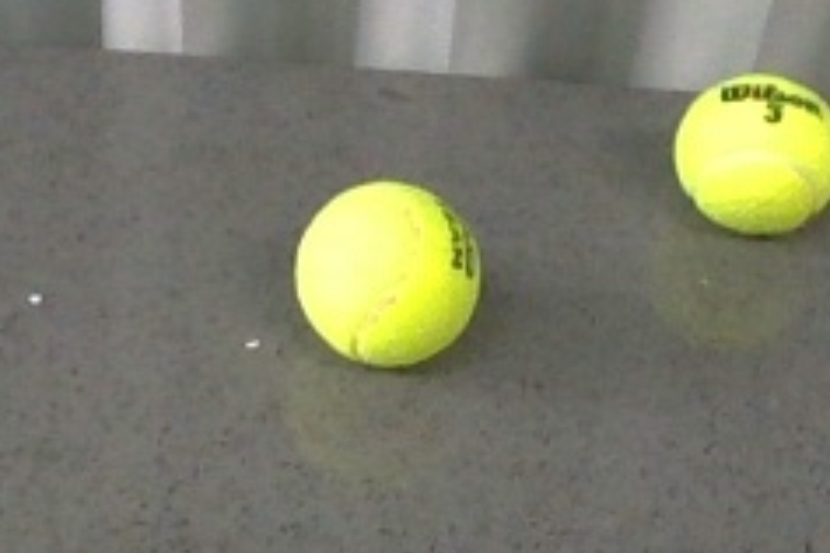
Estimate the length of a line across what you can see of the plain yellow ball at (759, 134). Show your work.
Physical size ≈ 6.7 cm
Opposite edges: (759, 75), (759, 232)
Size in pixels = 232 − 75 = 157 px
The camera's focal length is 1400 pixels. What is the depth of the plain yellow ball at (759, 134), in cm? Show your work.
Depth = focal length × physical size / size in pixels = 1400 × 6.7 / 157 = 59.7 cm
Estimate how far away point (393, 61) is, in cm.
72.8
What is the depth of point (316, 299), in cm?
50.9
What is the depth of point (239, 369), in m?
0.518
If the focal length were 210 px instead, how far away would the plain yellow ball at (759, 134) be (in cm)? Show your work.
Depth = focal length × physical size / size in pixels = 210 × 6.7 / 157 = 9.0 cm
